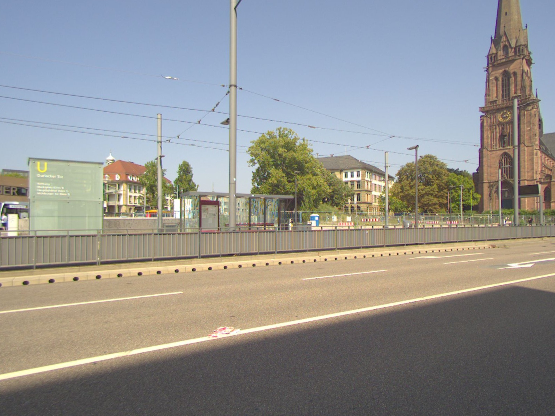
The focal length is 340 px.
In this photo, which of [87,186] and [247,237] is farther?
[87,186]

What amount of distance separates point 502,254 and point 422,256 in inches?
127

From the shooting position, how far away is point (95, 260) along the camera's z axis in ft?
30.5

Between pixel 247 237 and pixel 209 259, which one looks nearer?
pixel 209 259

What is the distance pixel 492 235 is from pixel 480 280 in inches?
632

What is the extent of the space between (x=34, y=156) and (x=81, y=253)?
37.8 feet

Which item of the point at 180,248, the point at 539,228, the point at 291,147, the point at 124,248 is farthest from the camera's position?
the point at 291,147

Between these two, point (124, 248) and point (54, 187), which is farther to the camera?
point (54, 187)

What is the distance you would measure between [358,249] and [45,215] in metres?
15.9

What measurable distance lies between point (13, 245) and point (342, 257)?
10135 millimetres

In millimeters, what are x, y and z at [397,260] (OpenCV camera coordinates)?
(4091, 1719, 11643)

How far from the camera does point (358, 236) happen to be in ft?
47.9

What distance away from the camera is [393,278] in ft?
26.5

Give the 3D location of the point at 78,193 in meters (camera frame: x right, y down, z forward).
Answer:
(-10.91, -0.76, 18.61)

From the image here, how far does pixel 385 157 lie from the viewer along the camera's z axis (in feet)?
102

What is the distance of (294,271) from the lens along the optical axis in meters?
9.13

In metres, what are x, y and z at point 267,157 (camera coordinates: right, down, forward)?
(-2.04, -10.40, 72.73)

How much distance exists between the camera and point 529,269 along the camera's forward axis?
918 cm

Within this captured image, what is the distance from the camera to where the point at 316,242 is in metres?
13.4

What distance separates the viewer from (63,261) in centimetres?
929

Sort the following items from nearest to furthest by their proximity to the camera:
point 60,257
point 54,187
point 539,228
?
point 60,257 → point 54,187 → point 539,228

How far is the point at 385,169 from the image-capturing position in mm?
31028

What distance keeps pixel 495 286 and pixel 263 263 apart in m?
6.29
